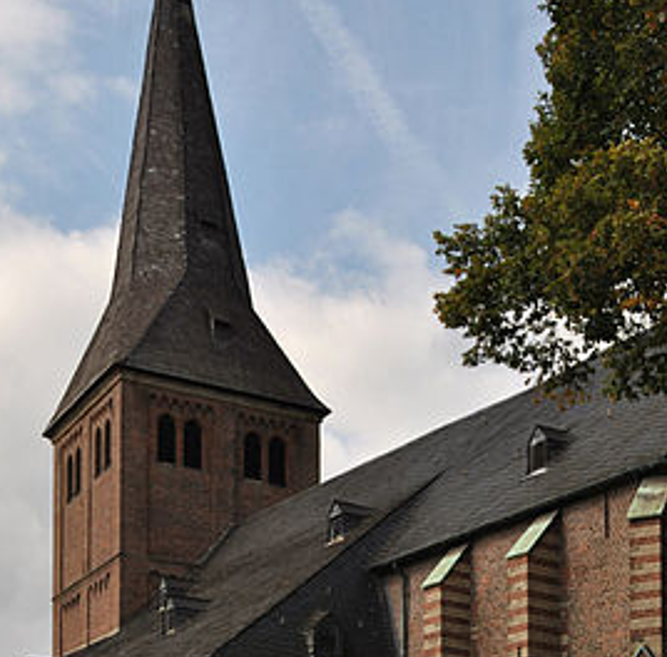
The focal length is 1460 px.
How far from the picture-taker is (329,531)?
33.8 m

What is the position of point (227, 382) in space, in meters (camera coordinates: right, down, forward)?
(-3.12, 1.61, 43.41)

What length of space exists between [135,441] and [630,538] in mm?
21429

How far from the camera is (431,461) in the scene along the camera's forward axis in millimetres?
34442

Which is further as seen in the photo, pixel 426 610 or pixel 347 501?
pixel 347 501

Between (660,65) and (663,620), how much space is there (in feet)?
29.7

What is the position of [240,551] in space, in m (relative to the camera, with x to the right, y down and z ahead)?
(-2.58, 6.17, 40.24)

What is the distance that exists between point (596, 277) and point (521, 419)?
14998mm

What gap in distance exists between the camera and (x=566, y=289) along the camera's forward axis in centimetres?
1757

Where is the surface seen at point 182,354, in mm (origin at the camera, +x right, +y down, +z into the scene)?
(-4391, 790, 43031)

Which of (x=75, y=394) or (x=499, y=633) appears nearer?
(x=499, y=633)

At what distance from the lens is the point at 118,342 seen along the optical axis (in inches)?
1719

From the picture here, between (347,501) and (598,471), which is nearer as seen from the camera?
(598,471)

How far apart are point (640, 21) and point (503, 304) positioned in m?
3.91

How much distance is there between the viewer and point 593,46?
18740mm

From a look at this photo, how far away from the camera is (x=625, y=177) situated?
16.6 m

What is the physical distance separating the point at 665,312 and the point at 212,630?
1596 cm

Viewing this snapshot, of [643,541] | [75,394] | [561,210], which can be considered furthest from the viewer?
[75,394]

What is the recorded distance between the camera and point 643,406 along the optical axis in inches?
1042

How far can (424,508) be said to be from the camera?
31.2 meters

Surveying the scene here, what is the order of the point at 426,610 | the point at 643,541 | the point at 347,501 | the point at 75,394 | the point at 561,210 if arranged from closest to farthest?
the point at 561,210 → the point at 643,541 → the point at 426,610 → the point at 347,501 → the point at 75,394

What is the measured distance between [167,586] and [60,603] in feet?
35.4

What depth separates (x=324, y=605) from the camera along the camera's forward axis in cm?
2895
